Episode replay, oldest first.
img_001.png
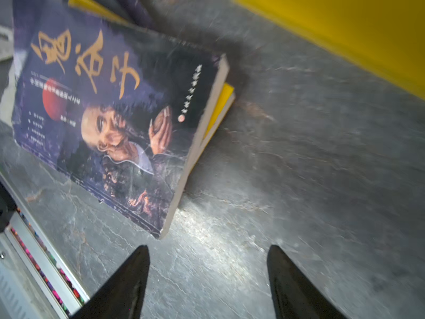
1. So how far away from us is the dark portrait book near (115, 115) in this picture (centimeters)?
15.8 centimetres.
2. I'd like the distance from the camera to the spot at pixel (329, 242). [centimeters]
It's about 16.9 centimetres away.
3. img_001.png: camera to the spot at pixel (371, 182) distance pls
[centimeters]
Estimated at 16.2 centimetres.
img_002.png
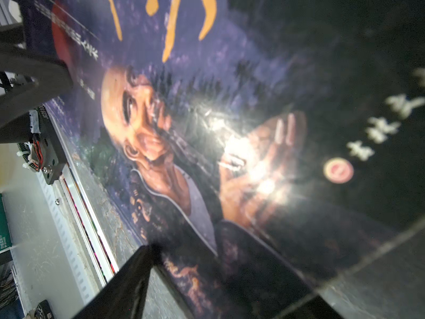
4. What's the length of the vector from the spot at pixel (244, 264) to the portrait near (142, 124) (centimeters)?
Around 6.7 centimetres.
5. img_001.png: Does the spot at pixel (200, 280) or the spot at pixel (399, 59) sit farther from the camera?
It would be the spot at pixel (200, 280).
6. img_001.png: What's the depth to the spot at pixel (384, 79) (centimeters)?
Estimated at 16.0 centimetres.
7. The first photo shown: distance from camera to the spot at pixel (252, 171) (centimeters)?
It's roughly 18.6 centimetres from the lens.
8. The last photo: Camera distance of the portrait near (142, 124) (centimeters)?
Estimated at 7.9 centimetres.
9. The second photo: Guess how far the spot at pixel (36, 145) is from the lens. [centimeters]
The depth is 27.7 centimetres.
